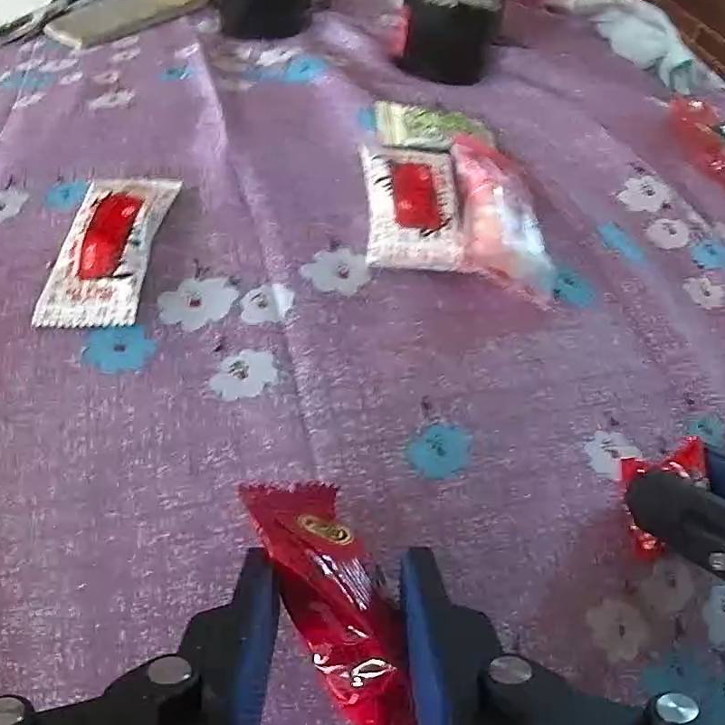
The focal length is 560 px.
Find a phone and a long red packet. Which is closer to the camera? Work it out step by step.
Phone: pixel (146, 4), depth ≈ 32.1 cm
Long red packet: pixel (352, 629), depth ≈ 10.9 cm
Comparison: 10.9 < 32.1
Closer to the camera: long red packet
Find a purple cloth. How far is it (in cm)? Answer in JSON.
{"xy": [4, 507], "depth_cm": 13.6}
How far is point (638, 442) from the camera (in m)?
0.166
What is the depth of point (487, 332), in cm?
18.3
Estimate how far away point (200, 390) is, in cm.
16.1
